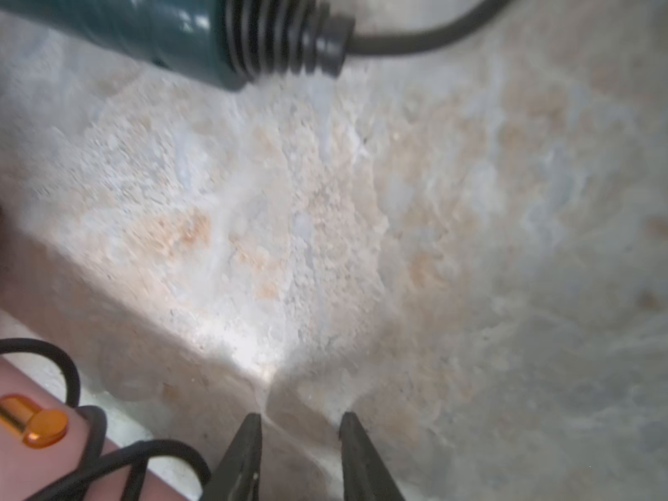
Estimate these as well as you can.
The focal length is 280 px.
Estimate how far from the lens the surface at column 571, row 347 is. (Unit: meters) 0.088 meters
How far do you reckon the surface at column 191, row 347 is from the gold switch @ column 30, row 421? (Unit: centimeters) 5.2 centimeters
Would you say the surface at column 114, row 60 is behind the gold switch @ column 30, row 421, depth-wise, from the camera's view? yes
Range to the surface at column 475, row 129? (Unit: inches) 3.4 inches
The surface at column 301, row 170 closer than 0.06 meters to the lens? no
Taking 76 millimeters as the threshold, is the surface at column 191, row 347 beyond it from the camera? yes
